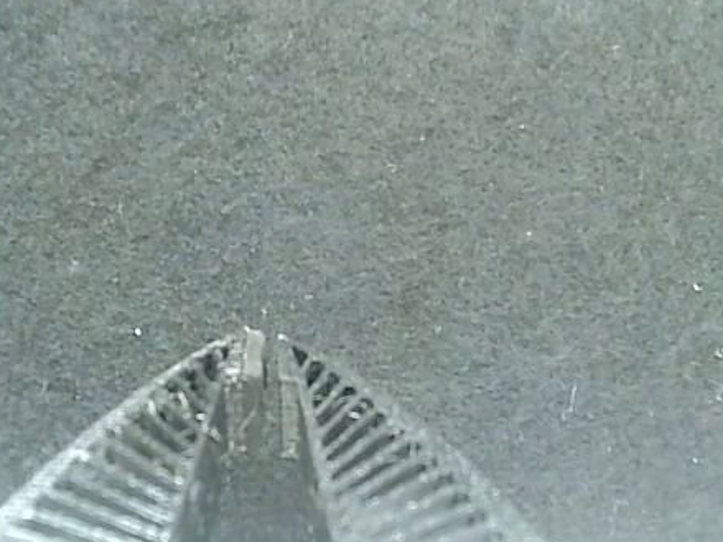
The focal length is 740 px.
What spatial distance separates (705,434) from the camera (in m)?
0.146

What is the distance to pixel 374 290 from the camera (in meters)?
0.143

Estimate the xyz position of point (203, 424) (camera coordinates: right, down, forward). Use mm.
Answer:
(-23, 22, 106)

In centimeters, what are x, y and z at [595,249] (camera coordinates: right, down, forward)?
(4.5, -0.4, 14.6)

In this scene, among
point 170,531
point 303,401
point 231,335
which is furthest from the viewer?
point 231,335

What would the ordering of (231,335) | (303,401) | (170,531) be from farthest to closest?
(231,335)
(303,401)
(170,531)

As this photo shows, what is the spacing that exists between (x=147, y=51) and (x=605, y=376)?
10.8cm

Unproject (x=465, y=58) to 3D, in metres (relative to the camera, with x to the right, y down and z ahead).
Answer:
(0.020, -0.042, 0.146)

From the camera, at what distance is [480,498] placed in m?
0.092

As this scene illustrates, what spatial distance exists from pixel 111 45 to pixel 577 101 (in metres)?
0.092

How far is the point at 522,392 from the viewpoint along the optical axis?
14.4 cm

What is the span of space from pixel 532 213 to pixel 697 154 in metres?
0.034

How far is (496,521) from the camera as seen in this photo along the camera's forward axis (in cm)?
8.8

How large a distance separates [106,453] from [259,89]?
0.077m

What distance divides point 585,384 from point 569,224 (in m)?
0.031

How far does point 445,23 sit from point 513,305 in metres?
0.057

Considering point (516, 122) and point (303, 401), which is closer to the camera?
point (303, 401)

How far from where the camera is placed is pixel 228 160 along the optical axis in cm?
14.2

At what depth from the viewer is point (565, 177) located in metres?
0.146

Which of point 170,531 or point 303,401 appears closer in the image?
point 170,531

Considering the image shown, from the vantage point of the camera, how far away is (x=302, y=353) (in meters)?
0.121

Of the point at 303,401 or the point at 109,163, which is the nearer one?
the point at 303,401

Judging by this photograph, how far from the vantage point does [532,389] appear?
14.4cm
